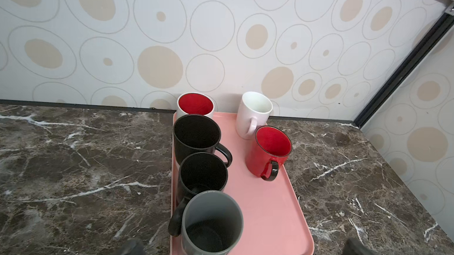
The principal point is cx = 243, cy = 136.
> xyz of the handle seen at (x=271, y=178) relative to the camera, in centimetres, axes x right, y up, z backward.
(6.0, -7.8, -41.0)
